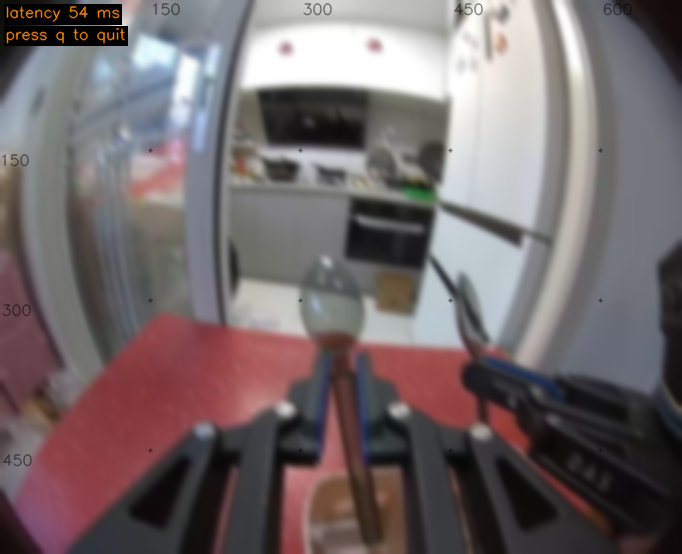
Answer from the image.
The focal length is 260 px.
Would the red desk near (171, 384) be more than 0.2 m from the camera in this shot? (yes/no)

yes

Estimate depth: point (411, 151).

2.04 m

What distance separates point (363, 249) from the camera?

1.94 m

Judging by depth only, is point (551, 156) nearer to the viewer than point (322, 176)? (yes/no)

yes

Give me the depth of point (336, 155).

2.12 m

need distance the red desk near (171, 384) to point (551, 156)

0.85 m

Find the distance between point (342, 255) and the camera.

1.98 m

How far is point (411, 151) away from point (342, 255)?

1.14 m

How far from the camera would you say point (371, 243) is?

1.91 m

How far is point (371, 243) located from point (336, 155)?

0.92 m

